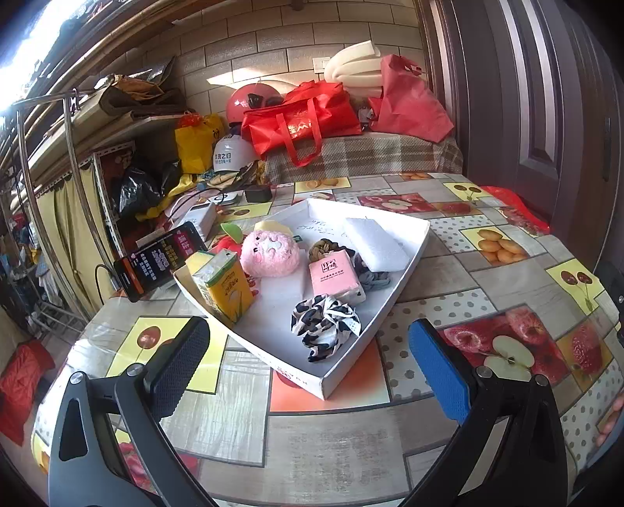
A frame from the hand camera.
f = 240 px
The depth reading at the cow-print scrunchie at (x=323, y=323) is 8.4 in.
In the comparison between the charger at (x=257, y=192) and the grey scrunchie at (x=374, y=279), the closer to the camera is the grey scrunchie.
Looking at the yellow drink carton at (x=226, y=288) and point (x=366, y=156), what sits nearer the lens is the yellow drink carton at (x=226, y=288).
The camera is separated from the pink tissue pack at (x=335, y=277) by 10.3 in.
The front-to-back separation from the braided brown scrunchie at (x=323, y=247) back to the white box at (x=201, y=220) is 4.6 in.
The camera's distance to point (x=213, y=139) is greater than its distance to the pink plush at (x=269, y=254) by 24.1 in.
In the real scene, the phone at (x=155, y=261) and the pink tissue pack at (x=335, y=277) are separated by 11.1 in, point to point.
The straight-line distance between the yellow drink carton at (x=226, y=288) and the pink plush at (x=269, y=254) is 2.6 in.
